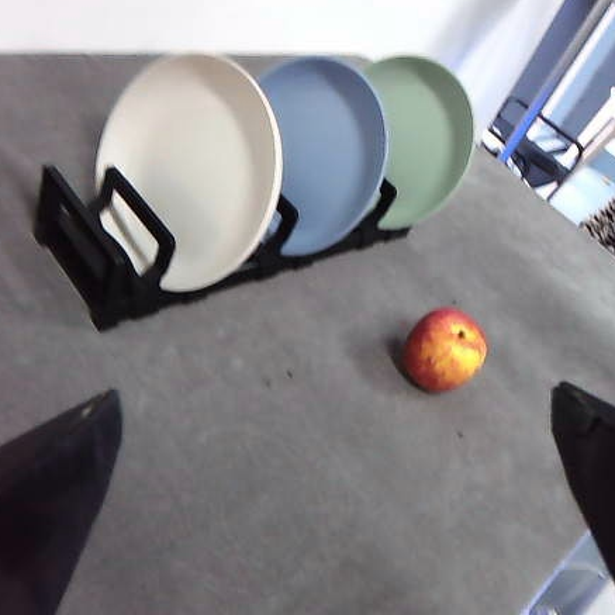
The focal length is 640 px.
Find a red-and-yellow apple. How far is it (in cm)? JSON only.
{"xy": [445, 353], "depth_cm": 56.8}
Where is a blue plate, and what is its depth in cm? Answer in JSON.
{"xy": [325, 107], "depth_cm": 64.2}
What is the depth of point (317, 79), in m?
0.64
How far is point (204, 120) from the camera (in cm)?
55.6
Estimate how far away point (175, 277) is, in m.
0.53
